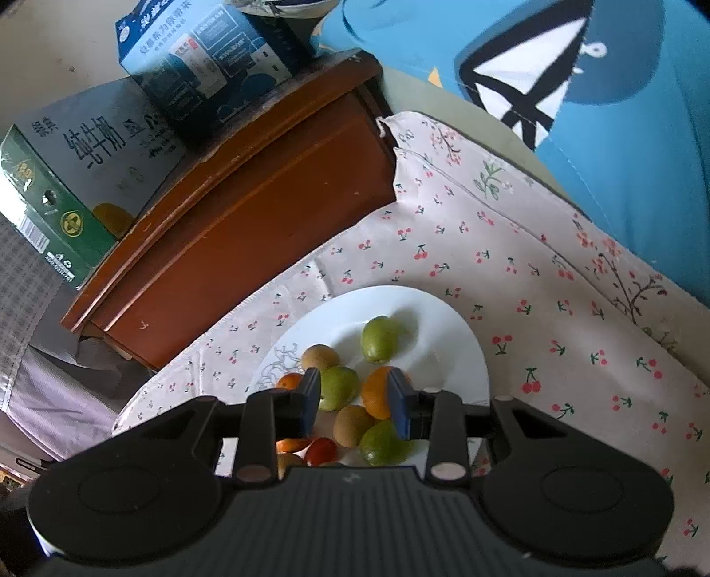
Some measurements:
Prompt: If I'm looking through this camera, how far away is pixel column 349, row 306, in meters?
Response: 0.289

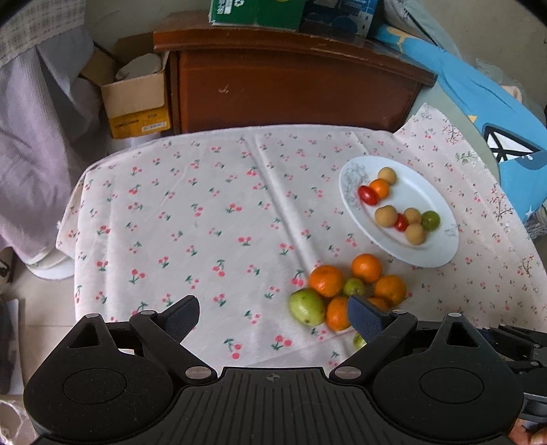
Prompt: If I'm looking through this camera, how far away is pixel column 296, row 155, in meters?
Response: 0.361

